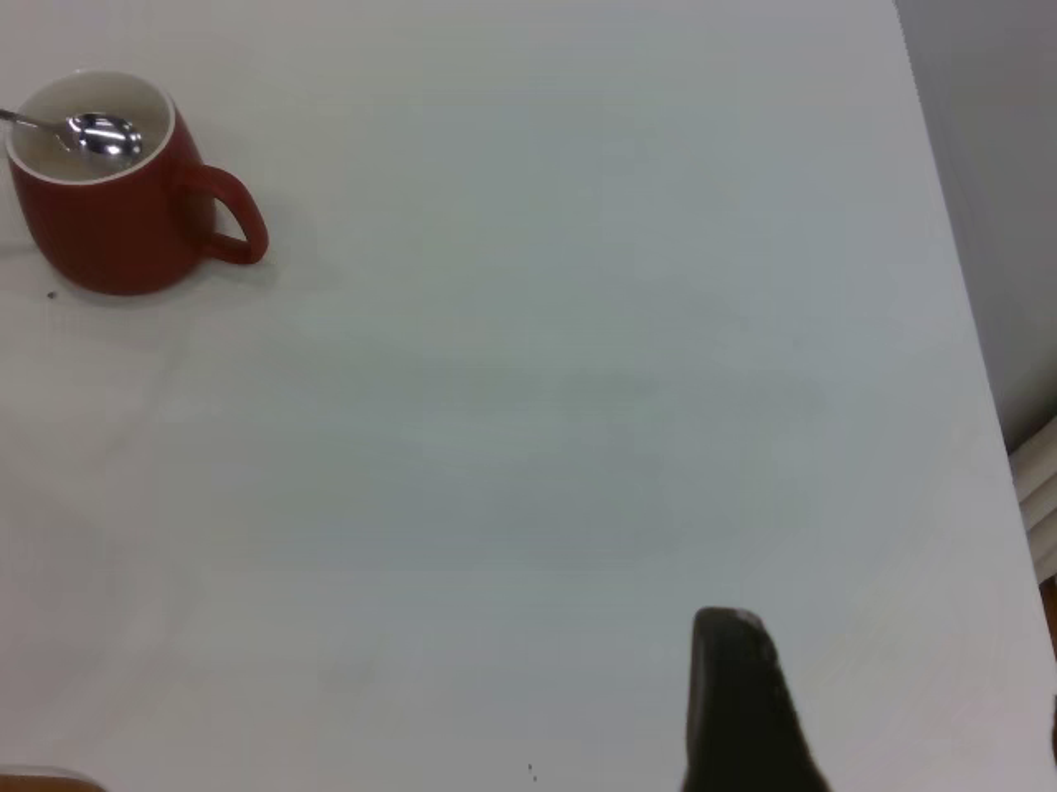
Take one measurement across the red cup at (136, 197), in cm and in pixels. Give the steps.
True size ≈ 11.1 cm
Edges: (100, 71), (163, 288)
Size in the image = √((163 − 100)² + (288 − 71)²) = 226 px
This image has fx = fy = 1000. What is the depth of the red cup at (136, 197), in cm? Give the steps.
Depth = focal length × true size ÷ size in the image = 1000 × 11.1 ÷ 226 = 49.1 cm
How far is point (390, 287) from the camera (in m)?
0.563
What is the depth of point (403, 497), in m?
0.500
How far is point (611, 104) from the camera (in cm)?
64.6
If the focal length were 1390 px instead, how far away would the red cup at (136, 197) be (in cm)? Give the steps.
Depth = focal length × true size ÷ size in the image = 1390 × 11.1 ÷ 226 = 68.3 cm
